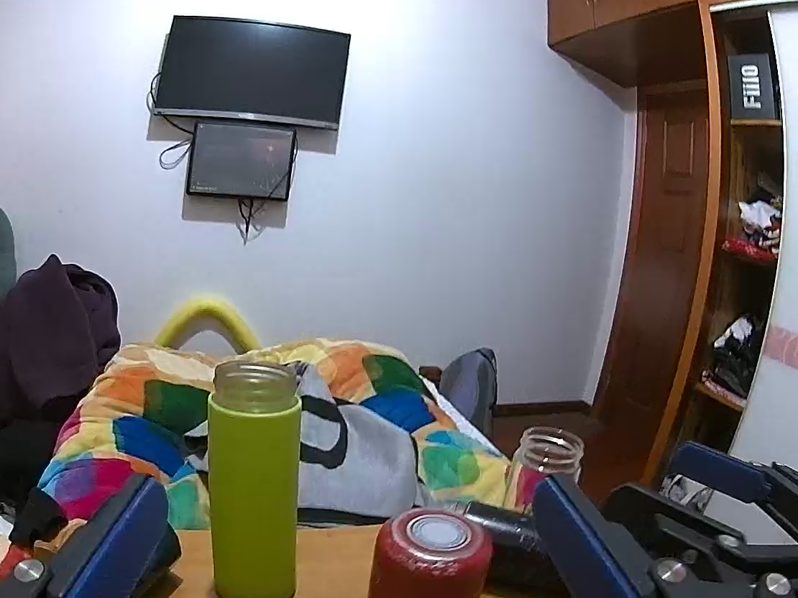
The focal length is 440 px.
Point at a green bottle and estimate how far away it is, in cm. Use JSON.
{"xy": [252, 407], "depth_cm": 25.8}
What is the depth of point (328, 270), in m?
1.82
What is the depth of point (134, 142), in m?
1.44
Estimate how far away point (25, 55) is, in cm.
115.2
